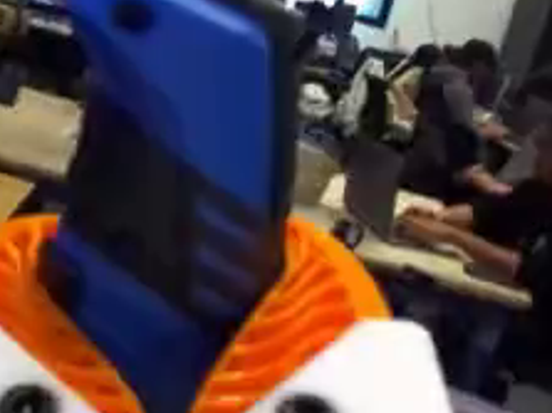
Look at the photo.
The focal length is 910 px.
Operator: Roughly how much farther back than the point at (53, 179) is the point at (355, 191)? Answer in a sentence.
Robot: The point at (355, 191) is farther from the camera than the point at (53, 179) by 1.9 ft.
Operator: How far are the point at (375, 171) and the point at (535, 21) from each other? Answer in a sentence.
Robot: The estimated distance from the point at (535, 21) to the point at (375, 171) is 14.1 ft.
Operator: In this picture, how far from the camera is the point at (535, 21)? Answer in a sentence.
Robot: The point at (535, 21) is at a depth of 20.7 ft.
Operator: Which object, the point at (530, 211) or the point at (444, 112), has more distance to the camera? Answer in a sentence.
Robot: Given the point at (530, 211) and the point at (444, 112), the farther one from the lens is the point at (444, 112).
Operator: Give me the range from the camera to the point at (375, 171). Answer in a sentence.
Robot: From where the picture was taken, the point at (375, 171) is about 8.0 ft away.
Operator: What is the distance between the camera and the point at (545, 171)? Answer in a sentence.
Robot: The estimated depth of the point at (545, 171) from the camera is 7.8 ft.
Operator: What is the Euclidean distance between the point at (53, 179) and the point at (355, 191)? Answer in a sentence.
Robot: The point at (53, 179) and the point at (355, 191) sit about 2.9 ft from each other.
